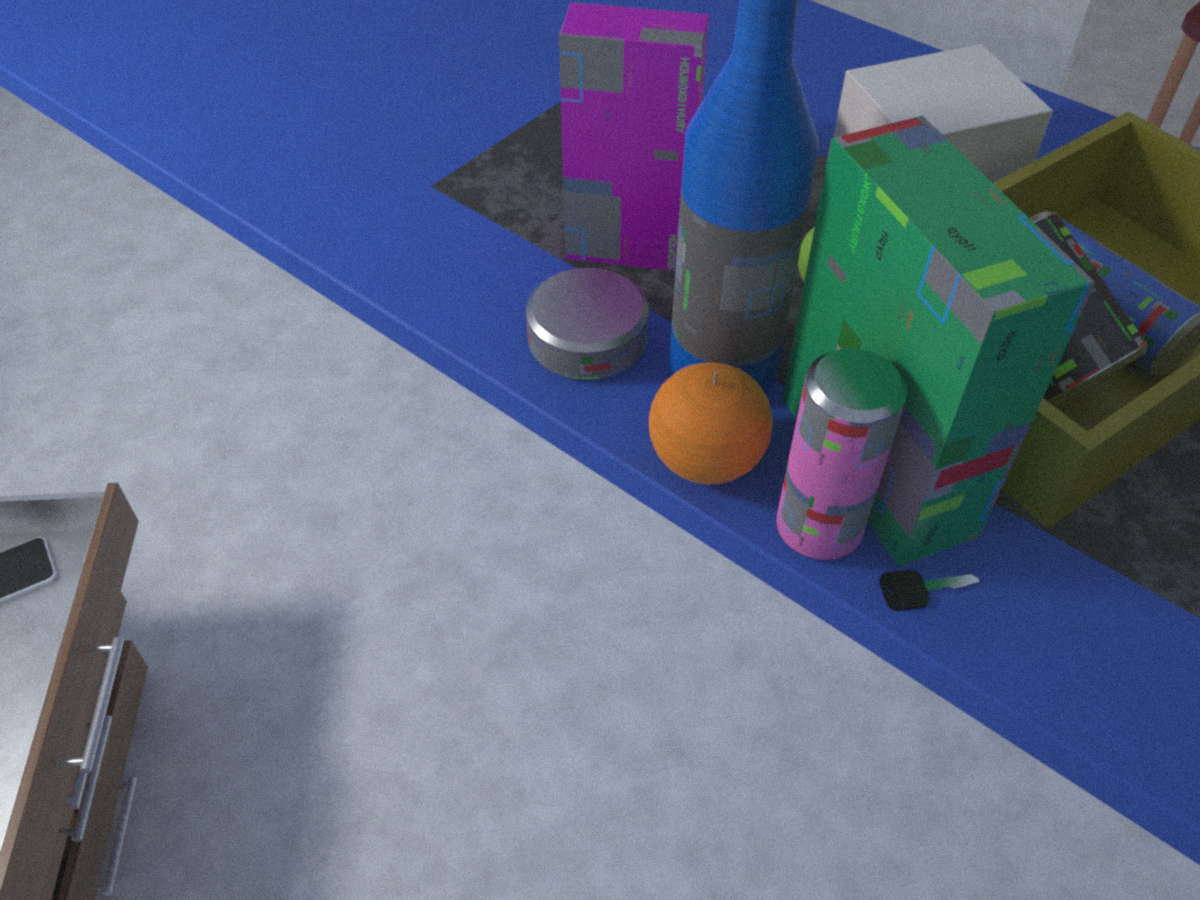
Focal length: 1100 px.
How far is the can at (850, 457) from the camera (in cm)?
59.1
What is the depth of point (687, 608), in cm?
169.8
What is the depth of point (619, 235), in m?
0.81
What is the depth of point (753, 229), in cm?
62.6
